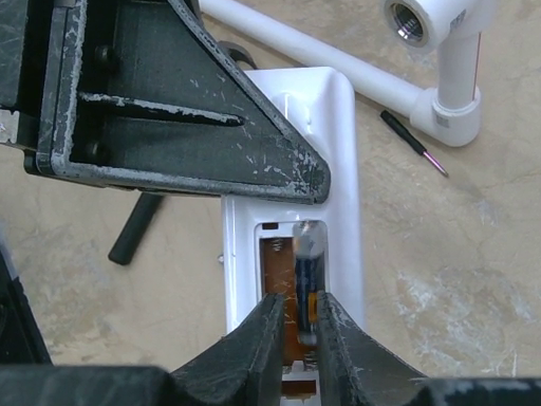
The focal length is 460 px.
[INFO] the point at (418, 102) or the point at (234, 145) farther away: The point at (418, 102)
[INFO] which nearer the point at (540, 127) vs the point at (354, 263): The point at (354, 263)
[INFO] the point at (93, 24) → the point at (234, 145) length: 0.054 m
